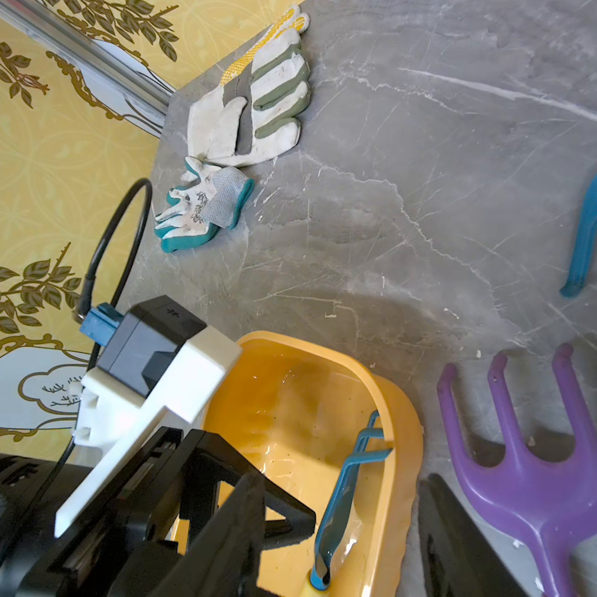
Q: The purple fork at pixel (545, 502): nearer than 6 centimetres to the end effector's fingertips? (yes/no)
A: no
